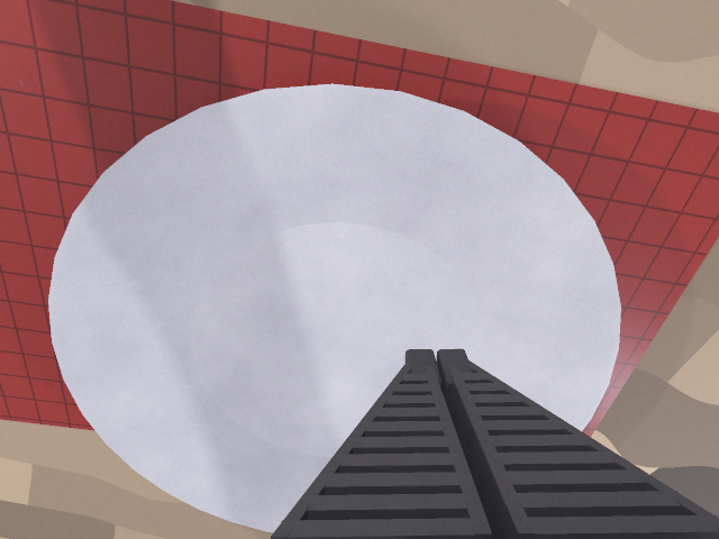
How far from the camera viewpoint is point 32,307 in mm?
205

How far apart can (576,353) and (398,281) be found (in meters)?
0.094

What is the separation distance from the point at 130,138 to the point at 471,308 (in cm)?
16.9

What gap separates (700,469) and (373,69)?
31.8cm

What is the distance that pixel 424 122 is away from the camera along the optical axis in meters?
0.145

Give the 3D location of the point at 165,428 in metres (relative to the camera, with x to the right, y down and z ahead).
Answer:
(-0.108, 0.089, 0.227)

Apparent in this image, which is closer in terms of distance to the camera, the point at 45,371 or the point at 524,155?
the point at 524,155

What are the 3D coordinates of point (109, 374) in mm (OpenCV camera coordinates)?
(-126, 53, 204)

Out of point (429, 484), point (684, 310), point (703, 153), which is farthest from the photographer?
point (684, 310)

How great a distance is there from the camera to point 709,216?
0.182 meters

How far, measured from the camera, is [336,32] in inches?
5.89

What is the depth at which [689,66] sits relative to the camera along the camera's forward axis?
15.5 centimetres

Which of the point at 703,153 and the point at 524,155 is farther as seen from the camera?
the point at 703,153

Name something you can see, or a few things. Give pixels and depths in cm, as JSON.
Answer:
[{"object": "plate", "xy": [316, 285], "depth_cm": 19.4}]

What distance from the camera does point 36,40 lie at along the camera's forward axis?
15.0cm

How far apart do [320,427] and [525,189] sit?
0.564 ft

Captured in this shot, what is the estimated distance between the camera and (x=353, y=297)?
197mm

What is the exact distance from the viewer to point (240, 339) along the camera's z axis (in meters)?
0.209
